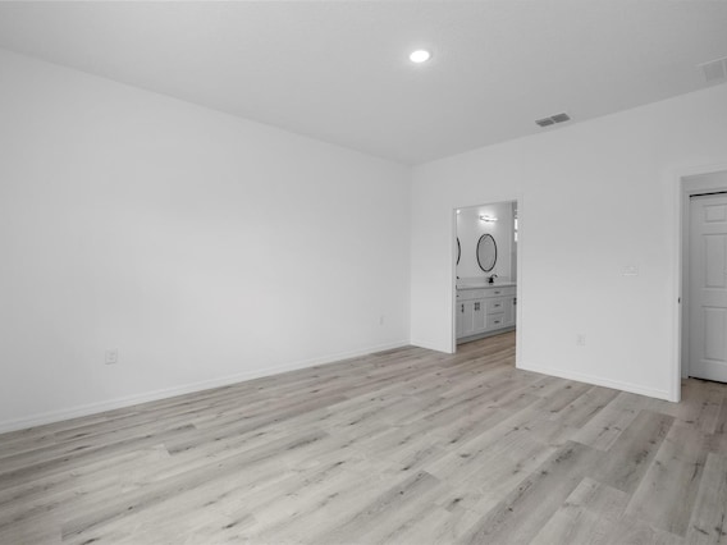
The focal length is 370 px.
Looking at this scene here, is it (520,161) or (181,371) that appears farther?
(520,161)

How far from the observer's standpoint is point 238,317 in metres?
3.96

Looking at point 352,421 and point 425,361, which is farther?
point 425,361

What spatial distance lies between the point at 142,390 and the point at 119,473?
4.08 feet

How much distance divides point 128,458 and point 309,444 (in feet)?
3.79

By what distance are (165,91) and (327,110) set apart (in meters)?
1.47

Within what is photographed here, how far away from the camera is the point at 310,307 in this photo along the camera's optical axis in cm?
460

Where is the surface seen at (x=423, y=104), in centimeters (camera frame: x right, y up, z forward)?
(57, 162, 361)

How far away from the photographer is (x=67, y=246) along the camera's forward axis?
9.73 feet

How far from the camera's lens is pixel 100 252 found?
3111 millimetres

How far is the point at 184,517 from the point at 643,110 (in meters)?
4.86

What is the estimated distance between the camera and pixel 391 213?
18.3 feet

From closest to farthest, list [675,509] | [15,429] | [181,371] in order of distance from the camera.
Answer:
1. [675,509]
2. [15,429]
3. [181,371]

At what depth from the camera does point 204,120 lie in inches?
145

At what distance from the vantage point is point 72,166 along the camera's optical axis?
2.99 m

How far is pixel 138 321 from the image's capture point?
3.31m

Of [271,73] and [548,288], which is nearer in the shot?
[271,73]

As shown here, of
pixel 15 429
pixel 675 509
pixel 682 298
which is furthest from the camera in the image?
pixel 682 298

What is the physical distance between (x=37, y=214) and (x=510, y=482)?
3780 millimetres

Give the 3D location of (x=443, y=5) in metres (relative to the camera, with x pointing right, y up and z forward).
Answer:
(0.48, 1.61, 2.26)

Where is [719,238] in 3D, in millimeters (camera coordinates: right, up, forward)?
(3829, 366, 4052)

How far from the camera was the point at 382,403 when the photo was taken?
3377mm

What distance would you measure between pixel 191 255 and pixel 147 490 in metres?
2.12
